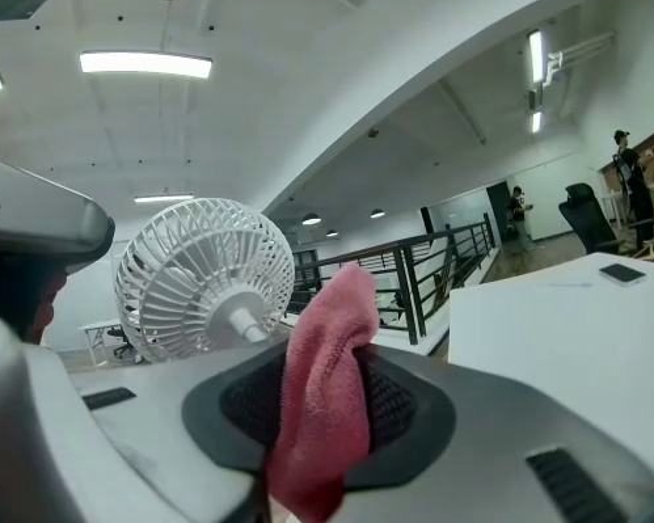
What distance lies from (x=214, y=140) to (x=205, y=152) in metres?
0.449

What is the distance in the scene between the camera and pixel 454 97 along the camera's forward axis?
2563mm

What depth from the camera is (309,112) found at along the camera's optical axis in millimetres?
1984

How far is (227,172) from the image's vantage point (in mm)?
4200

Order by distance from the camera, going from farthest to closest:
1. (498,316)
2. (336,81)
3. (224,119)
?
(224,119)
(336,81)
(498,316)

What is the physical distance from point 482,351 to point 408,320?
1.369 m

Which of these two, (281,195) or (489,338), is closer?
(489,338)

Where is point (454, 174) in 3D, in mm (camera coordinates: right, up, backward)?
(3943, 2571, -5102)

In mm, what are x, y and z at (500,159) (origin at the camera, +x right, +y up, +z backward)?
(4860, 2695, -3998)

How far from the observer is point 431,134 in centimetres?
371.1

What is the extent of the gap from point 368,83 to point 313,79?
93.8 cm

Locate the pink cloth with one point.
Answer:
[324,404]

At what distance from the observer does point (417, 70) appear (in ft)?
3.177

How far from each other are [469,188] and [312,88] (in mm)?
5409

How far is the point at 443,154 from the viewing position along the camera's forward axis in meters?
4.648

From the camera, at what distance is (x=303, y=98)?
2.012 m

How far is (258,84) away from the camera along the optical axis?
207.4 cm

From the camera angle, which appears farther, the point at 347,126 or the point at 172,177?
the point at 172,177
